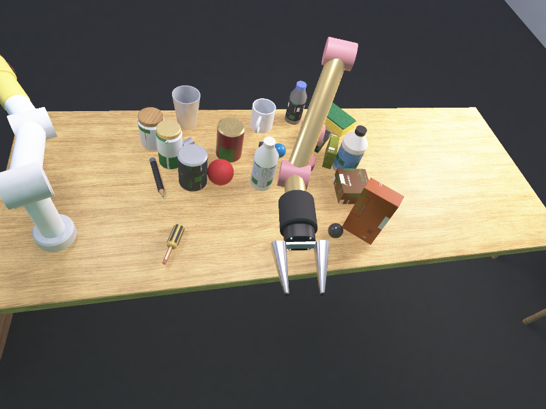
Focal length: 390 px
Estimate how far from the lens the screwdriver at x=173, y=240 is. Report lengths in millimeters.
903 mm

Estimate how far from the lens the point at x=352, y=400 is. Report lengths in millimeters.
1663 mm

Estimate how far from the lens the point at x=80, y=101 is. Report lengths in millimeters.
2423 mm

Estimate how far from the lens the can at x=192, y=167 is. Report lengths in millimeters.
937 mm

